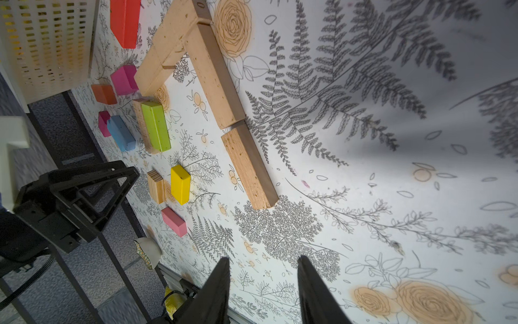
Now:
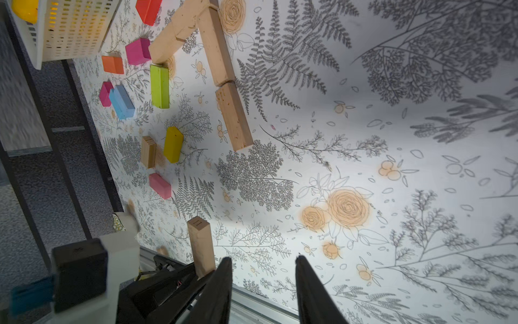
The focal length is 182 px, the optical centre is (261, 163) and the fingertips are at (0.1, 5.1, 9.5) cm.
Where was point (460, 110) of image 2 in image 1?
out of view
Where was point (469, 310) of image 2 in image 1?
out of view
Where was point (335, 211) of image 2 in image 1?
[408, 303]
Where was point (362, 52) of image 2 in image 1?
[481, 88]
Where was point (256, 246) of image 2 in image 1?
[291, 306]
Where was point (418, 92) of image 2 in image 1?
out of view
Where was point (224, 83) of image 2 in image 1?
[232, 126]
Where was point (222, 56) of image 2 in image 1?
[224, 93]
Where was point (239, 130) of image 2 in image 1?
[259, 187]
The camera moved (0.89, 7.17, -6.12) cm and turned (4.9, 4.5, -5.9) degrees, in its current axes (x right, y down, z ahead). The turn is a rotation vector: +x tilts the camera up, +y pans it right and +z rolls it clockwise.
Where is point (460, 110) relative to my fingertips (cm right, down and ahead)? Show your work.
In image 1: out of view, so can't triangulate
Estimated depth: about 12.7 cm
Right of the camera: about 14.0 cm
Down from the camera: about -3.4 cm
Offset = (right, down, depth) - fingertips = (14.0, -3.4, 12.7) - (0.1, 5.1, 9.5) = (13.9, -8.5, 3.2) cm
Would closing now pinch that exact spot? no
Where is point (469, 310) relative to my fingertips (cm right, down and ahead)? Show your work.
In image 1: out of view, so can't triangulate
Estimated depth: about 15.0 cm
Right of the camera: about 17.3 cm
Down from the camera: about 11.4 cm
Offset = (right, down, depth) - fingertips = (17.3, 11.4, 15.0) - (0.1, 5.1, 9.5) = (17.2, 6.3, 5.5) cm
Would closing now pinch that exact spot? no
